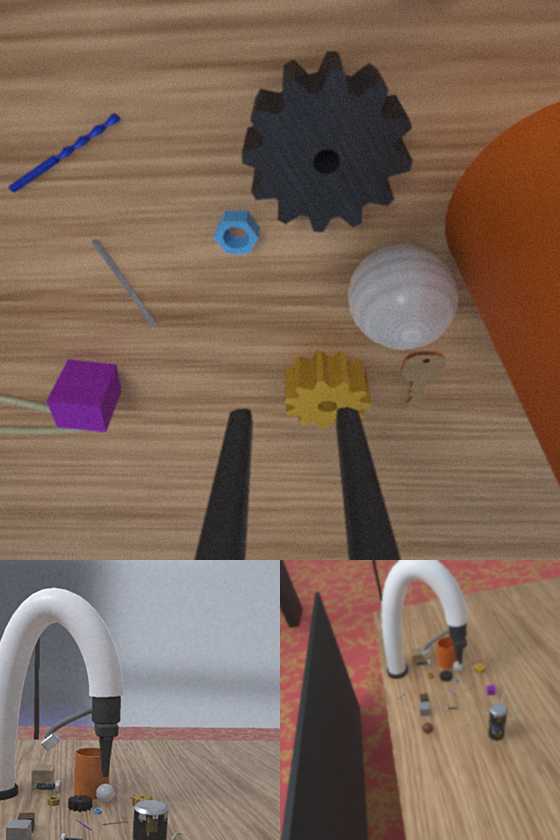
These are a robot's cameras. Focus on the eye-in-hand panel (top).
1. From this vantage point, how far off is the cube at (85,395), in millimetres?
223 mm
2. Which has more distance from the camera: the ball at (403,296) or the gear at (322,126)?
the ball
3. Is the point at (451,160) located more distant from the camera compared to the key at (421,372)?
no
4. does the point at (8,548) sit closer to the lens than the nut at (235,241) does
no
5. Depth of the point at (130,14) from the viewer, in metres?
0.125 m
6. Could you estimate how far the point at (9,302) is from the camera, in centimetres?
20.9 cm
